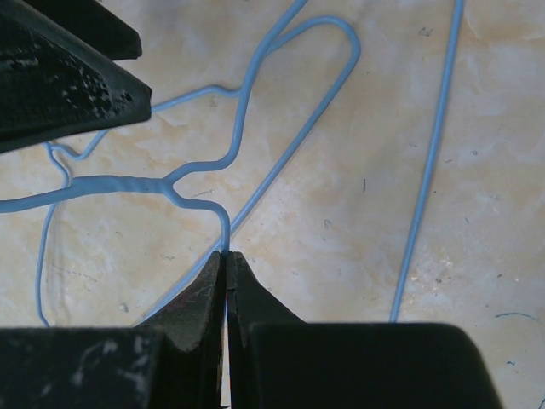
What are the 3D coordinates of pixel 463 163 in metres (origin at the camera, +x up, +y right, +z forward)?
(0.021, 0.098, 0.199)

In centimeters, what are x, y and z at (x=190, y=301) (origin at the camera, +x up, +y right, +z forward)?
(-2.4, -2.1, 9.1)

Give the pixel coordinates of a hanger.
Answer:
(124, 183)

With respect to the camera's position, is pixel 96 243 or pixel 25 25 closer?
pixel 25 25

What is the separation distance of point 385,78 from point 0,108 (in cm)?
17.7

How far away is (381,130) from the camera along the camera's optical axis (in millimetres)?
207

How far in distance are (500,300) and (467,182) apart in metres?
0.07

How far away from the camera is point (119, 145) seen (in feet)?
0.85

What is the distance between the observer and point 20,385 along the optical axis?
1.12 inches

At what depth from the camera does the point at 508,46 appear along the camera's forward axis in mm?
185

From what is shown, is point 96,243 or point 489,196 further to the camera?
point 96,243

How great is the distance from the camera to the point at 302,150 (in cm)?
22.2

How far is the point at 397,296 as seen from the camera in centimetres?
22.1

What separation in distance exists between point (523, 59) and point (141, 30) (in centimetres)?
21.8

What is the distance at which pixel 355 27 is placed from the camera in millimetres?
202

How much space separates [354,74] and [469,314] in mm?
146

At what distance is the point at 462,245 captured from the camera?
20.6cm
